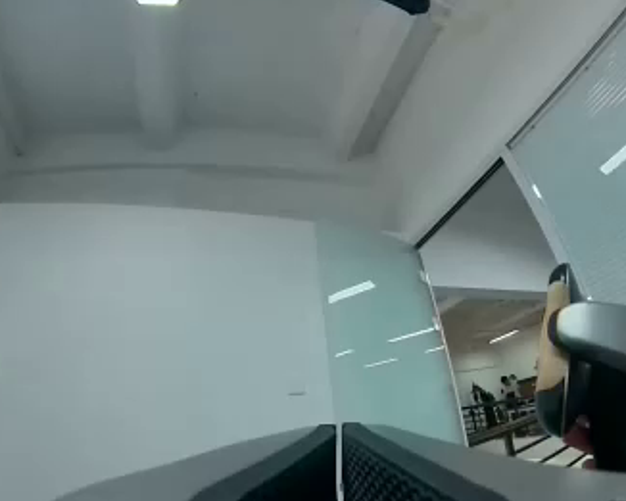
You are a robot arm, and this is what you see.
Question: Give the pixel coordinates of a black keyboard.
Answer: Not in frame.

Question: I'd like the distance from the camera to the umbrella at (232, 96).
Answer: No umbrella visible.

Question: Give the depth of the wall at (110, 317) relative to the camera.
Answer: 4.1 feet.

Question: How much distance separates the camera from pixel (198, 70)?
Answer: 5.8 feet.

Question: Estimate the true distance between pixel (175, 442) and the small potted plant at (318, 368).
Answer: No small potted plant in view.

